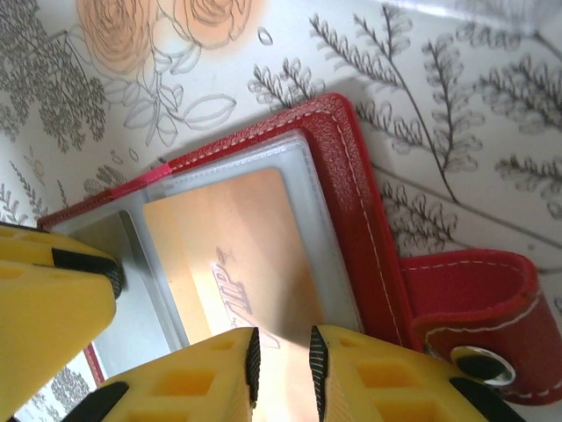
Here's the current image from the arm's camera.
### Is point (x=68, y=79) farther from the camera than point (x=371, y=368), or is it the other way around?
Farther: point (x=68, y=79)

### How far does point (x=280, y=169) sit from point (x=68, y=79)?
roughly 10.2 cm

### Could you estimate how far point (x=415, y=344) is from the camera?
Roughly 8.1 cm from the viewpoint.

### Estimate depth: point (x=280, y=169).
Around 8.6 cm.

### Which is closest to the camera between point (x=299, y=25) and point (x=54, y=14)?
Point (x=299, y=25), I think.

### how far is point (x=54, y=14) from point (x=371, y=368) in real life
15.6 cm

